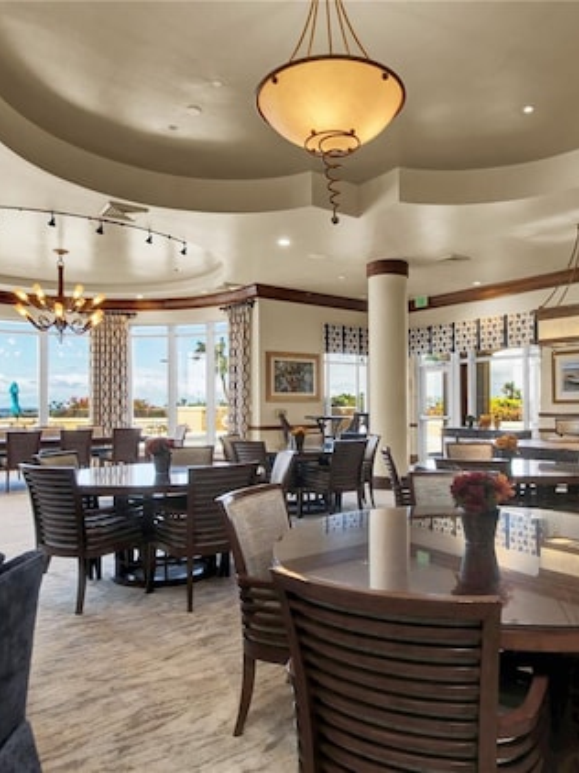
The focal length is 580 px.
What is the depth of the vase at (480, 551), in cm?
191.0
